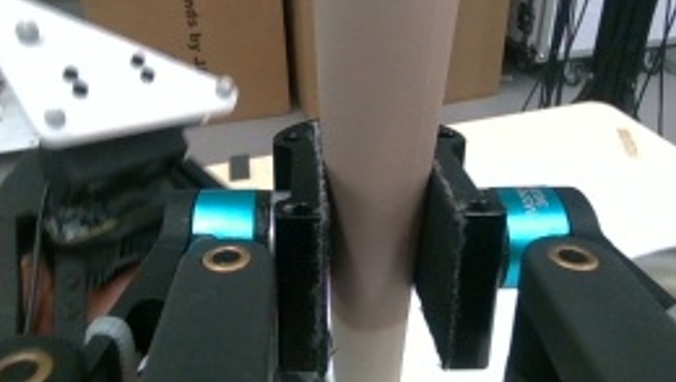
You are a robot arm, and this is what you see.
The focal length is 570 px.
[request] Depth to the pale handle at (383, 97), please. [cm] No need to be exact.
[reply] 8 cm, roughly.
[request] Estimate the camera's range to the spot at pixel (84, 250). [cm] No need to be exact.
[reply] The depth is 20 cm.
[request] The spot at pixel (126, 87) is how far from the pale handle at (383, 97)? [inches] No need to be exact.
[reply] About 5 in apart.
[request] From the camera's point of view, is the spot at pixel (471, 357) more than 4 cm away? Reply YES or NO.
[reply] YES
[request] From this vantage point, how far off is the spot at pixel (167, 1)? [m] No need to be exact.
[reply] The camera is 1.71 m from the spot at pixel (167, 1).
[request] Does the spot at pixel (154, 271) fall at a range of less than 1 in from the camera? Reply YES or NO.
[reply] NO
